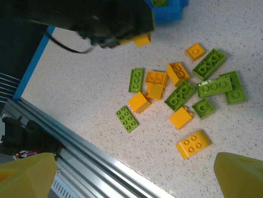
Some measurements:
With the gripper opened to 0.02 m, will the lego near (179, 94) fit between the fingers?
no

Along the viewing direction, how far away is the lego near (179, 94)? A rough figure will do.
Around 0.35 m.

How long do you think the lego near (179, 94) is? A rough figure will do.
About 0.06 m, I think.

